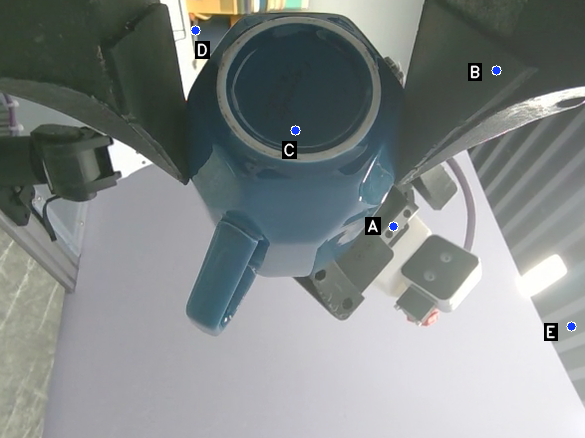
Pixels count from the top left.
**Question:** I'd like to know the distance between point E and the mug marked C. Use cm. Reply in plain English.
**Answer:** About 265 cm, straight-line.

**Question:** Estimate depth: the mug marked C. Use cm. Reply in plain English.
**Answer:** 11 cm.

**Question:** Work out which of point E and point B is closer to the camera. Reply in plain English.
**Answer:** Point B, I think.

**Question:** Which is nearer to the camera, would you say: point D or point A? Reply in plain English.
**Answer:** Point A is the nearer one.

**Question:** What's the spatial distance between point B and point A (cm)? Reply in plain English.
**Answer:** It's about 20 cm.

